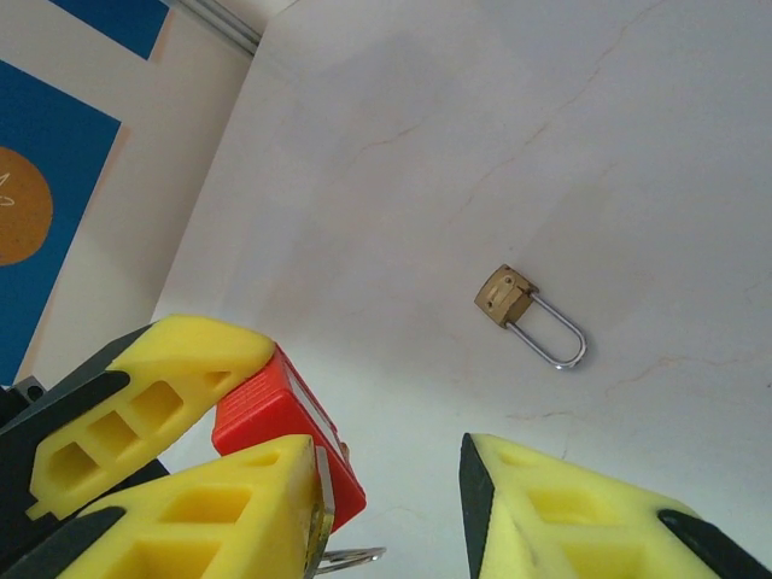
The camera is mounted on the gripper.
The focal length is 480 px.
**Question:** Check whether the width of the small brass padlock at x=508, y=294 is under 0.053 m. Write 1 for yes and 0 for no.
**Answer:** 1

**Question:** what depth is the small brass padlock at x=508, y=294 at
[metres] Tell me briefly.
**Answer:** From the lens, the small brass padlock at x=508, y=294 is about 0.267 m away.

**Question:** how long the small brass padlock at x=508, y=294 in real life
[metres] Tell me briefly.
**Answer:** Taking its longest dimension, the small brass padlock at x=508, y=294 measures about 0.068 m.

